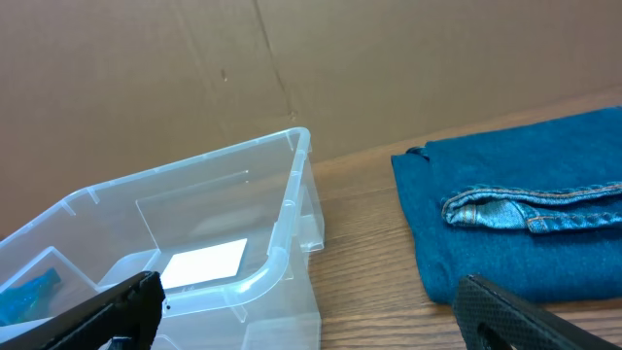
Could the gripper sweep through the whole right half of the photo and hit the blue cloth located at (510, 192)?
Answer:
yes
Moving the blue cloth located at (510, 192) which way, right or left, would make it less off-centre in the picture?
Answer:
left
